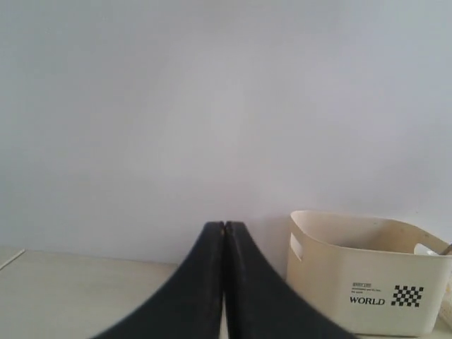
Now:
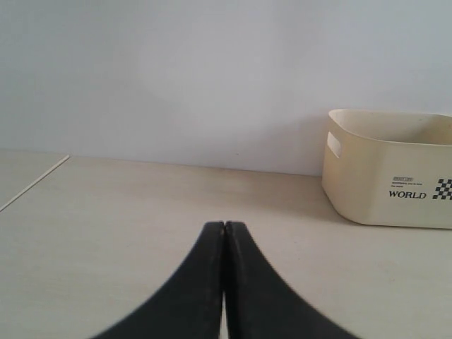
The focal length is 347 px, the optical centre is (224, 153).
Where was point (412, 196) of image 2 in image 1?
[371, 302]
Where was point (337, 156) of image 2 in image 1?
[300, 259]
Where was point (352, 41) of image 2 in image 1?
[309, 150]
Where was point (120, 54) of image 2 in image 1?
[93, 150]
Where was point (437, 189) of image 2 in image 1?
[394, 295]
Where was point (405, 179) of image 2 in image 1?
[364, 284]
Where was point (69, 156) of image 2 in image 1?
[24, 251]
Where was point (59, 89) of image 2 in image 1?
[25, 181]
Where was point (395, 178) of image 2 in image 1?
[355, 284]
